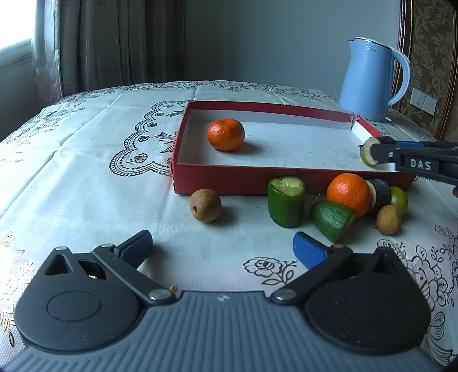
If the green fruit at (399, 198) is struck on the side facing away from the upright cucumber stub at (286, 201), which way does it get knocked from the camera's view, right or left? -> left
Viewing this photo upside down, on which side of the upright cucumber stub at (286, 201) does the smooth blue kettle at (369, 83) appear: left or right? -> left
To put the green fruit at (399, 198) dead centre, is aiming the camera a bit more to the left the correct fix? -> no
